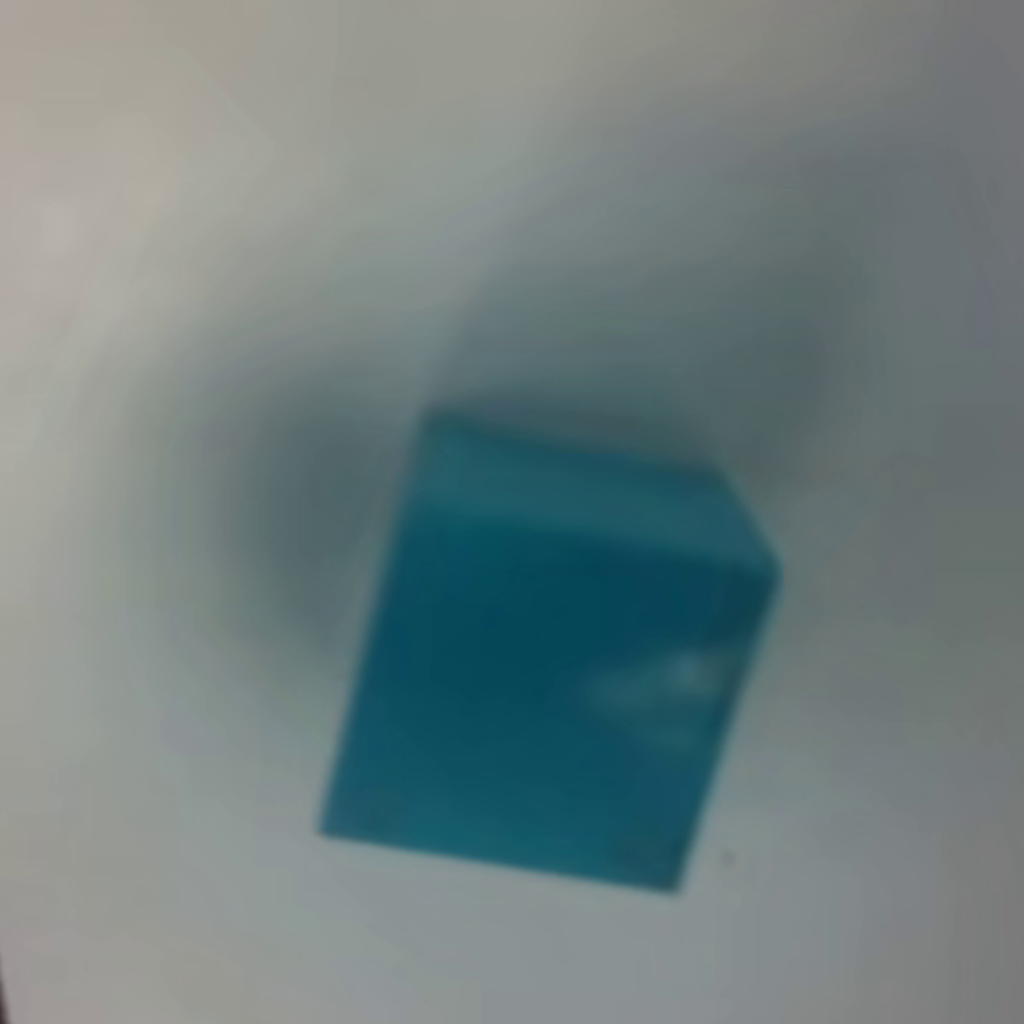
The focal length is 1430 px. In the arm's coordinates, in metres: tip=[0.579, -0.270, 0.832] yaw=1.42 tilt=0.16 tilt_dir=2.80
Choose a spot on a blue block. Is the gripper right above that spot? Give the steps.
Blue block: at (579, 595)
Going straight down, the gripper lands at: (491, 783)
Offset right in the image ≈ 0.009 m
Offset up in the image ≈ 0.021 m
Image right, in the arm's axes = (cos(yaw), sin(yaw)) = (cos(1.42), sin(1.42)) = (0.150, 0.989)
Image up, in the arm's axes = (-sin(yaw), cos(yaw)) = (-0.989, 0.150)
Move = offset right × image right + offset up × image up = 0.009 × (0.150, 0.989) + 0.021 × (-0.989, 0.150) = (-0.019, 0.012) m
Goal = tip + move = (0.579, -0.270) + (-0.019, 0.012) = (0.560, -0.258) m
Distance to move = √((-0.019)² + 0.012²) = 0.022 m
Lined up (within 0.02 m)? 0.022 ≥ 0.02, so no
